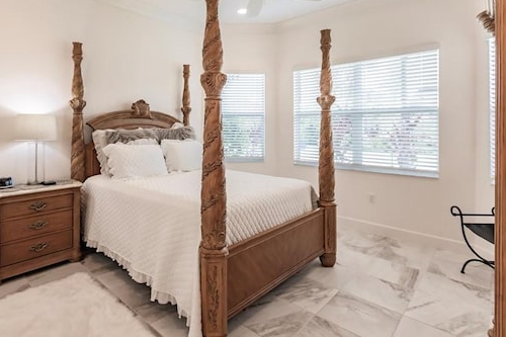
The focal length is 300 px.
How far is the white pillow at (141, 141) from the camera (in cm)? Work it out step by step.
Endpoints: (124, 142), (158, 143)
Real span ≈ 39.8 cm
Apparent span = √((158 - 124)² + (143 - 142)²) = 34 px
Depth = focal length × real span / apparent span = 300 × 39.8 / 34 = 351.2 cm
